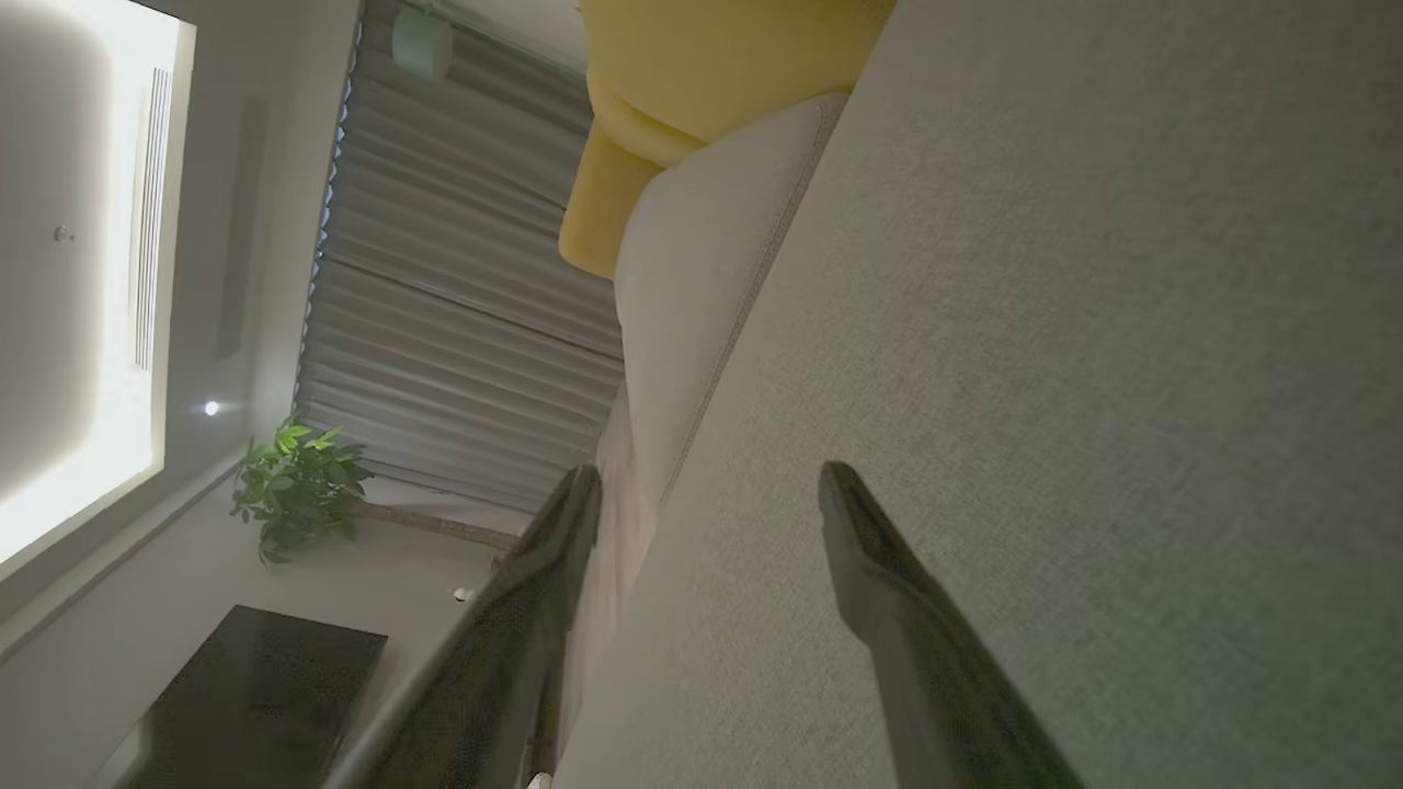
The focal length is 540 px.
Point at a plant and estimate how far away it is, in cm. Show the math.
Pixel: (289, 482)
Edge pixels: (271, 441), (334, 536)
Apparent span = sqrt((334 - 271)^2 + (536 - 441)^2) = 114 px
Physical span: about 65.4 cm
Distance = focal length * physical span / apparent span = 540 * 65.4 / 114 = 309.8 cm
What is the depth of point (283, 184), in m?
2.968
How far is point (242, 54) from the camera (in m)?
2.450
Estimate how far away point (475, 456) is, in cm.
398.5
